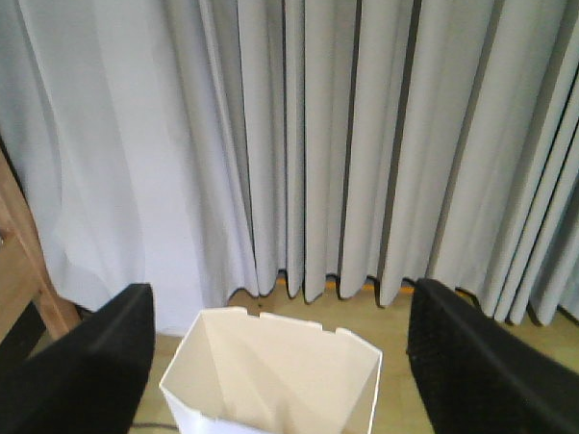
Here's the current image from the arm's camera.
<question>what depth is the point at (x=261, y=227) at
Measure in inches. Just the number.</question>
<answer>49</answer>
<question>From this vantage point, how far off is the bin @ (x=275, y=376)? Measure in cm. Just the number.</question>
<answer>90</answer>
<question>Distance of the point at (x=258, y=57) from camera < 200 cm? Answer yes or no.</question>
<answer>Yes.</answer>
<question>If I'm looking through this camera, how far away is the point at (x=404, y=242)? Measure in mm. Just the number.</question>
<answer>1240</answer>
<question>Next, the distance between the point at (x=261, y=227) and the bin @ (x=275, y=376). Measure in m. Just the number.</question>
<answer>0.44</answer>
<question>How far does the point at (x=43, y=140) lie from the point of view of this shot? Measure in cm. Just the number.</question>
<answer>106</answer>
